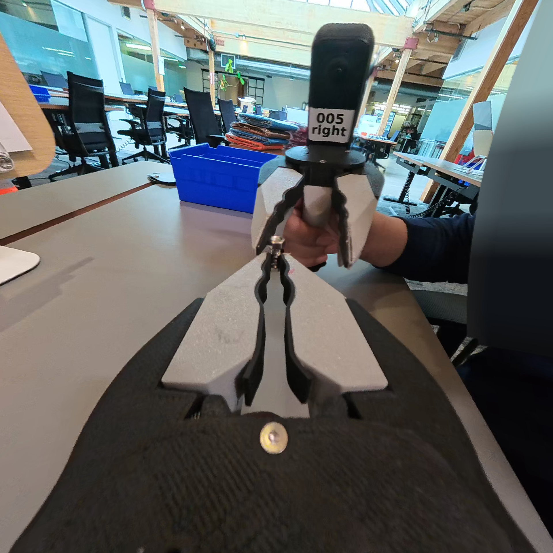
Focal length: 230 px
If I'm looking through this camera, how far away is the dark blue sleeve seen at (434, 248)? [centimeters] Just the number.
32.1
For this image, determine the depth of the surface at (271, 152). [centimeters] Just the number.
164.6
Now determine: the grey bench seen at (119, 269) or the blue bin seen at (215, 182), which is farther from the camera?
blue bin
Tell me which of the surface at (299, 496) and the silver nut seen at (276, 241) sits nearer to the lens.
surface at (299, 496)
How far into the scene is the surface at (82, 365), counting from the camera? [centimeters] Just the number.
19.7
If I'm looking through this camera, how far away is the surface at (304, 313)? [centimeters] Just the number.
8.8
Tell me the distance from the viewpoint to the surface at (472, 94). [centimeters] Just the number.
323.2
